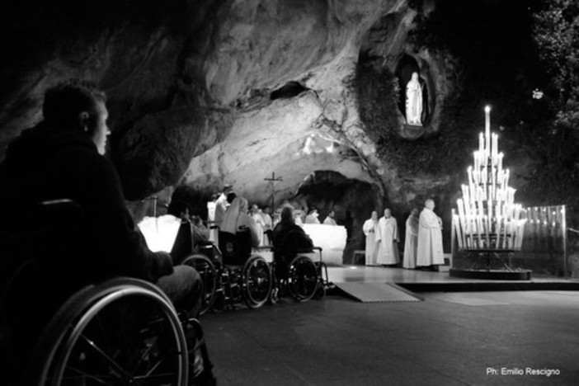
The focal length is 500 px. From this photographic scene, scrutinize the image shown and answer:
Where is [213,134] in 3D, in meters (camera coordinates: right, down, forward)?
(-1.59, -1.23, 10.45)

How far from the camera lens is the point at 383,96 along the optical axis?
539 inches

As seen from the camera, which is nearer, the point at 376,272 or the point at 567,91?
the point at 376,272

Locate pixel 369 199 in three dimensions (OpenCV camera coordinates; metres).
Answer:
(2.93, 0.23, 18.30)

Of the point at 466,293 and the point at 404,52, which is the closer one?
the point at 466,293

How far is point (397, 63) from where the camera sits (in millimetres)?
14547

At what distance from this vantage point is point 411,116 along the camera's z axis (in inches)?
567

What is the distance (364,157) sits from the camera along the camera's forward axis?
1489 centimetres

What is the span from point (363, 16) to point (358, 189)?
28.9 feet

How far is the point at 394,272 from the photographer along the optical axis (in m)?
10.8

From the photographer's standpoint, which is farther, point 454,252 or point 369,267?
point 369,267

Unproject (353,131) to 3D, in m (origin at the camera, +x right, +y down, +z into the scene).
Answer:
(1.79, -1.72, 14.06)

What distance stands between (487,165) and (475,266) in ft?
9.42

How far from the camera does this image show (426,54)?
1426 cm

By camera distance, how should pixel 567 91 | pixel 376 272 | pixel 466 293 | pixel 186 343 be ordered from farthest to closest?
pixel 567 91 > pixel 376 272 > pixel 466 293 > pixel 186 343

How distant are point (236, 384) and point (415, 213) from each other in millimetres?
11436

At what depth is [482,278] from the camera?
9094mm

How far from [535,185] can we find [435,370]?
1103 cm

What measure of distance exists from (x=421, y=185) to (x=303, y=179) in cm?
483

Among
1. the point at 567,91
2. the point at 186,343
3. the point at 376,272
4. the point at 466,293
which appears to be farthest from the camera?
the point at 567,91

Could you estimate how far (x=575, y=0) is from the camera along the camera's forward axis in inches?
492

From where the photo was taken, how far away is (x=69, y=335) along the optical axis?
1432 mm

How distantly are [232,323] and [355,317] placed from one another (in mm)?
1239
